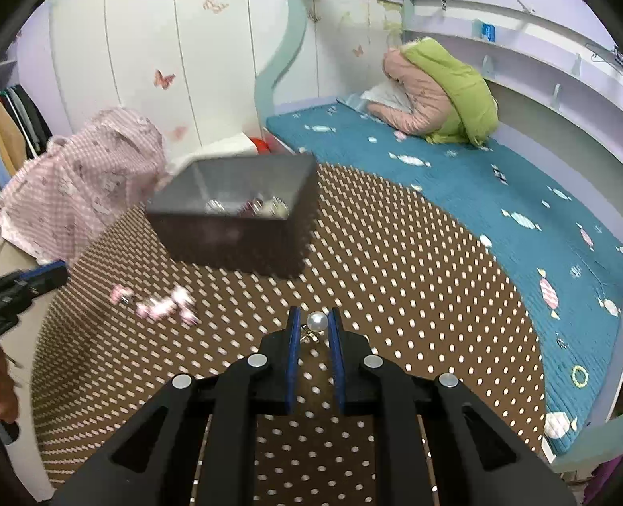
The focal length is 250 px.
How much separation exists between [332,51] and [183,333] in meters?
1.688

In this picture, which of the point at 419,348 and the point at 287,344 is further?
the point at 419,348

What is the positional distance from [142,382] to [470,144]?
4.797 ft

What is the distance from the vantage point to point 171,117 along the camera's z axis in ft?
3.513

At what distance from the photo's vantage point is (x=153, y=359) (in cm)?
15.6

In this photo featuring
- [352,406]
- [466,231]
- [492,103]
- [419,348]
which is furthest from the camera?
[492,103]

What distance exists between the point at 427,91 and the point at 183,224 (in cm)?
119.5

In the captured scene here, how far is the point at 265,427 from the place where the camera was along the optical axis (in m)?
0.126

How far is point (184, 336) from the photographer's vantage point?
17.2 cm

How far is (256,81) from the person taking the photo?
115.0cm

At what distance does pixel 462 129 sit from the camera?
0.927 meters

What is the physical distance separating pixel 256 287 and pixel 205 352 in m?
0.069

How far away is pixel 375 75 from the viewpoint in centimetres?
137.9

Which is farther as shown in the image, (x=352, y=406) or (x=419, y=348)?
(x=419, y=348)

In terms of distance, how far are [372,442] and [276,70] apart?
1583 mm

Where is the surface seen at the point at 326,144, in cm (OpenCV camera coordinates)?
(6.4, -47.5, 100.8)

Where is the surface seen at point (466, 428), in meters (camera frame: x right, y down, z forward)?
(0.039, 0.044, 0.041)

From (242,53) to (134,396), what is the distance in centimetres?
152.0

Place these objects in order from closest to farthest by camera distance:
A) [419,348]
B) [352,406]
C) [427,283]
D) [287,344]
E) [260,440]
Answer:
[352,406], [287,344], [260,440], [419,348], [427,283]

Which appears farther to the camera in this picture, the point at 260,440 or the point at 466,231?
the point at 466,231

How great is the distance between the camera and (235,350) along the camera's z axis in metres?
0.164

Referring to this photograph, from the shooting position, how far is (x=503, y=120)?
957 millimetres

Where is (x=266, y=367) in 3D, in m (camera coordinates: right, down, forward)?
(-0.014, 0.036, 0.070)
